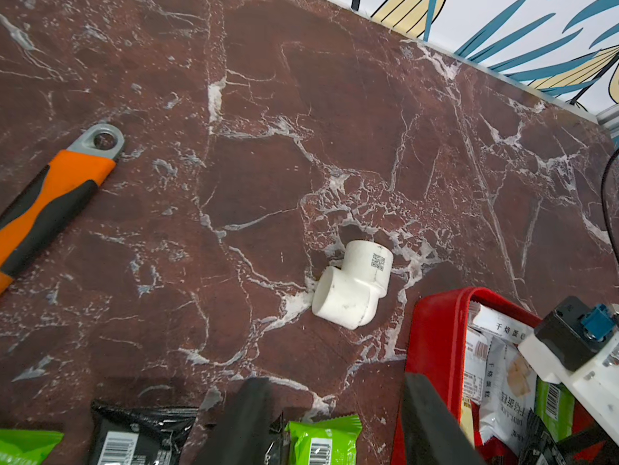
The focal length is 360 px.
Determine whether the white pipe elbow @ <351, 289> is within 0.28 metres of the end-effector fingertips. Yes or no?
yes

Determine whether the green packet @ <322, 444> is within 0.06 metres of the end-effector fingertips. Yes or no?
no

